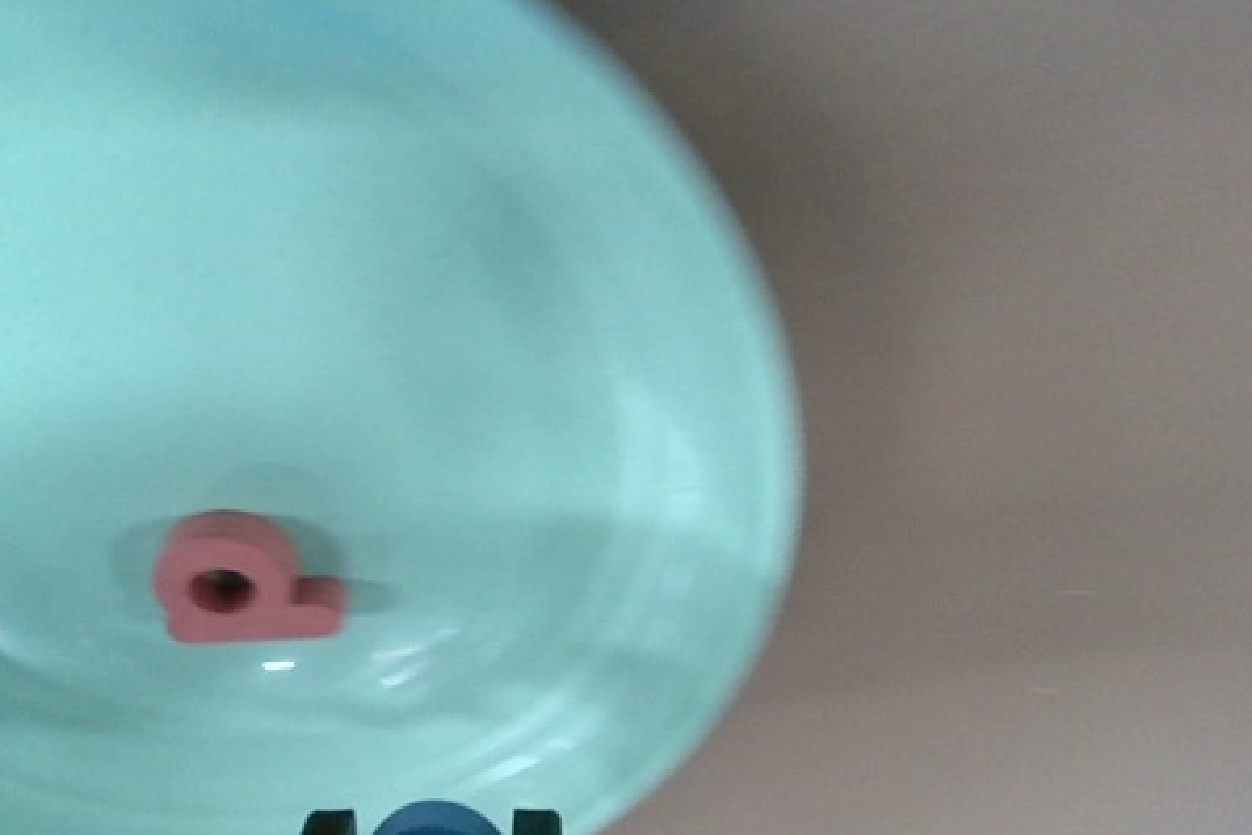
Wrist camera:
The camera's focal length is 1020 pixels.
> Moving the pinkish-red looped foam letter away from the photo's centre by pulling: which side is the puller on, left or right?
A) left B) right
A
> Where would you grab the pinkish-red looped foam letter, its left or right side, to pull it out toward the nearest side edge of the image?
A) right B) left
B
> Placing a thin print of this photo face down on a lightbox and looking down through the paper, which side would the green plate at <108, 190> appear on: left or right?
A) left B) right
B
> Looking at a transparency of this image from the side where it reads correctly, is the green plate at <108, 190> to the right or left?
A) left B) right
A
